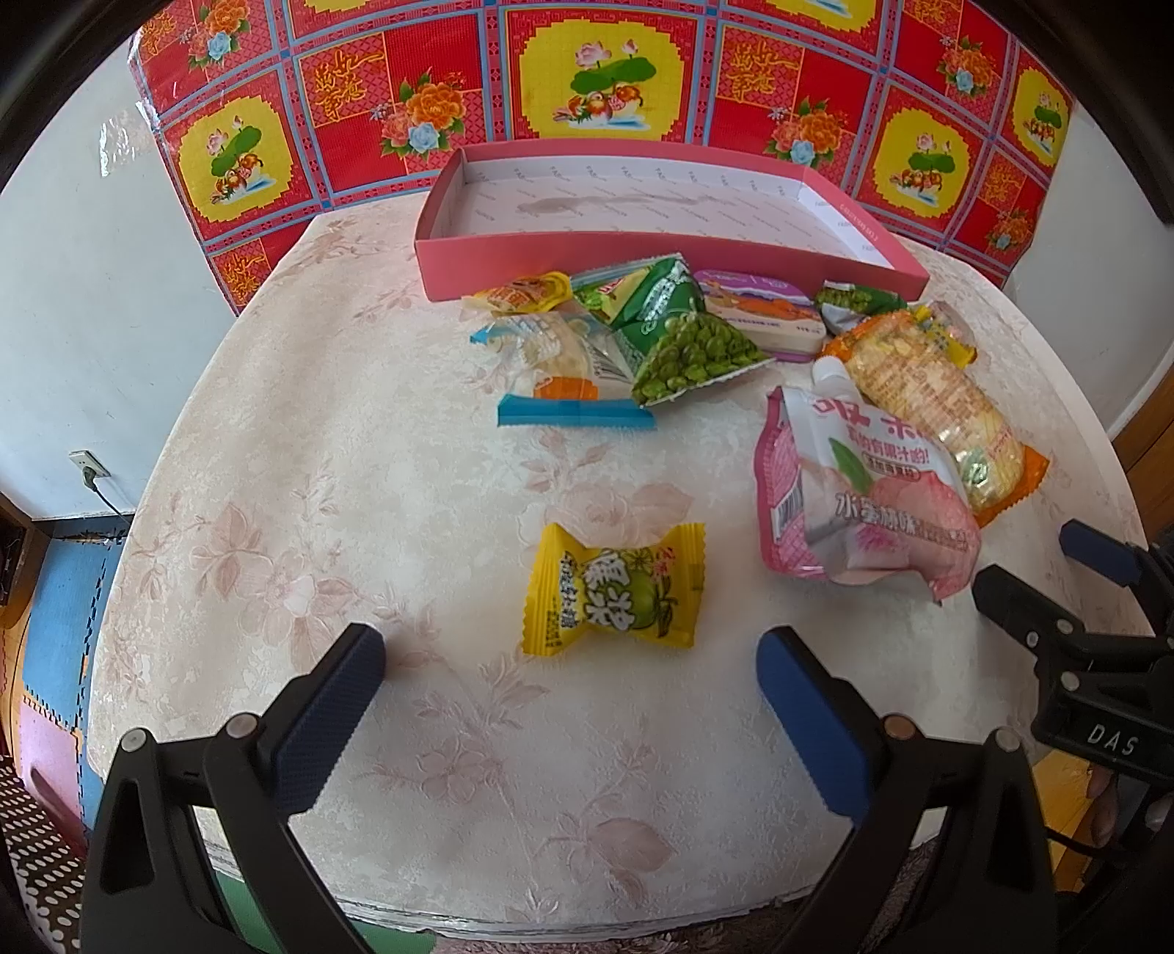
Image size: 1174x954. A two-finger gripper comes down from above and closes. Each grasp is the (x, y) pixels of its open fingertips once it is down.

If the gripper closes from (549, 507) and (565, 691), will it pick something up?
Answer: Yes

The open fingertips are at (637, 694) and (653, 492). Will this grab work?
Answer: Yes

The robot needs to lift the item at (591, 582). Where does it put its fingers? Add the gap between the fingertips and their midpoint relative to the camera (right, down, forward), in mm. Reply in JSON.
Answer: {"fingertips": [[597, 473], [634, 738]], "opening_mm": 77, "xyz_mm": [12, 25, 117]}

